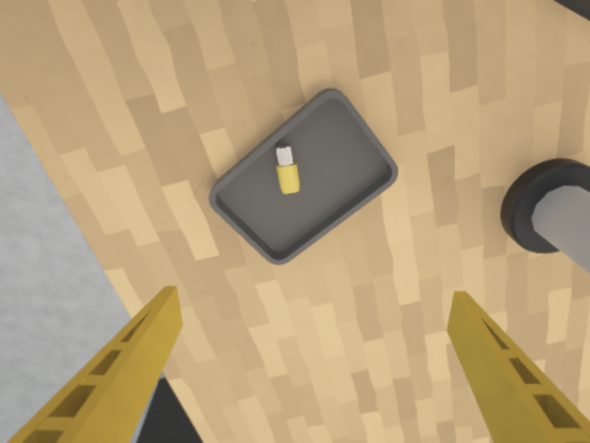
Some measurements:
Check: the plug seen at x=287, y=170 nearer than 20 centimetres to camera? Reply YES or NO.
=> NO
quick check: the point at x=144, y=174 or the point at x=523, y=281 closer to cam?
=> the point at x=144, y=174
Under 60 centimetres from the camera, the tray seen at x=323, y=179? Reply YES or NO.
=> YES
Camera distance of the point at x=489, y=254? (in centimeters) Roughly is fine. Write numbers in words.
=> thirty-seven centimetres
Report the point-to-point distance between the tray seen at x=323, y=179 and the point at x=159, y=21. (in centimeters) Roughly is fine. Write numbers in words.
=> seventeen centimetres
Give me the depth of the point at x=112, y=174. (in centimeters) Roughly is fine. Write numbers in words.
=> thirty-three centimetres
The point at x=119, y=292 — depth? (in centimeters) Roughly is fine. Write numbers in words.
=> thirty-eight centimetres
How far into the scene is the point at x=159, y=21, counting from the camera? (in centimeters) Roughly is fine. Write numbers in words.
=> twenty-eight centimetres
